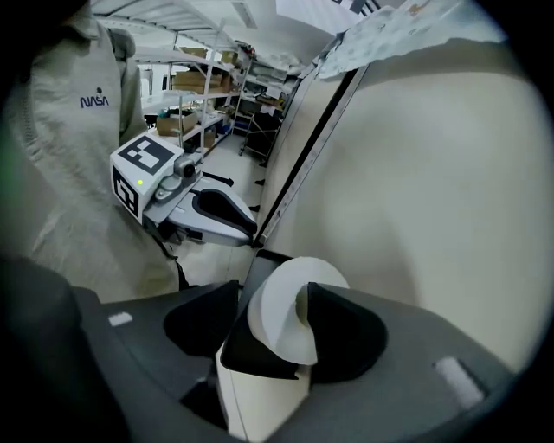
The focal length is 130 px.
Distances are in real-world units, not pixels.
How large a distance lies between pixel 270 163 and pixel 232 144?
1296 millimetres

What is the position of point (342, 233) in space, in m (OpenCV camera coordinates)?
(0.110, 0.024, 0.200)

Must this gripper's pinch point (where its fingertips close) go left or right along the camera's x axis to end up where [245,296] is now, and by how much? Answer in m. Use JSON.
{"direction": "left", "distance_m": 0.034}

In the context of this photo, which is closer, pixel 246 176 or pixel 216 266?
pixel 216 266

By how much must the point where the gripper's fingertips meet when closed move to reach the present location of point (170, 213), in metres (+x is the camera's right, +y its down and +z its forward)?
(-0.100, -0.059, 0.006)

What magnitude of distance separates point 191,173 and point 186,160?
0.017 m

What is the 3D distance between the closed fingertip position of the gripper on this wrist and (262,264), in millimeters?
100

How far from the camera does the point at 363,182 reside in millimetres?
185

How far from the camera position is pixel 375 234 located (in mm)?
138

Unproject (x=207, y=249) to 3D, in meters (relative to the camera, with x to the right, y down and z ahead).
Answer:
(-0.639, 0.290, 1.135)

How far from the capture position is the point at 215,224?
131 mm

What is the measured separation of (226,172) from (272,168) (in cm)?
84.0

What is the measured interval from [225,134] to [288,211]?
2619 mm

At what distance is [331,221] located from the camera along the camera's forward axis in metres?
0.243

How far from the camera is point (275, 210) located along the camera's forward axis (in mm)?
857

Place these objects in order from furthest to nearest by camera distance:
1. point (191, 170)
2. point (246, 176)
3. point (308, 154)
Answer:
point (246, 176) → point (308, 154) → point (191, 170)

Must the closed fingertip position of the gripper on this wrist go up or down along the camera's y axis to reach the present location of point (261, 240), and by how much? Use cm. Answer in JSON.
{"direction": "down", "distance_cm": 14.8}

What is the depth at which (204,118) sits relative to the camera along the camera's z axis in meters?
1.292

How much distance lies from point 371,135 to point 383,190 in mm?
129

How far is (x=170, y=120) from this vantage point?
2.861 feet

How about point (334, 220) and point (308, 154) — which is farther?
point (308, 154)

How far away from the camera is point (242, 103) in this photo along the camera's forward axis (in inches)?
89.20

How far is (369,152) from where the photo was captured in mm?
183

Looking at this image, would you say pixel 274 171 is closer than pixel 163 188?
No

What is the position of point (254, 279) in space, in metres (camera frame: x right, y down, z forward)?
(-0.030, 0.091, 0.184)

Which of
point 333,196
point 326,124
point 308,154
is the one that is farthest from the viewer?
point 308,154

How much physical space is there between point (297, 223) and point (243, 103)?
3.230 m
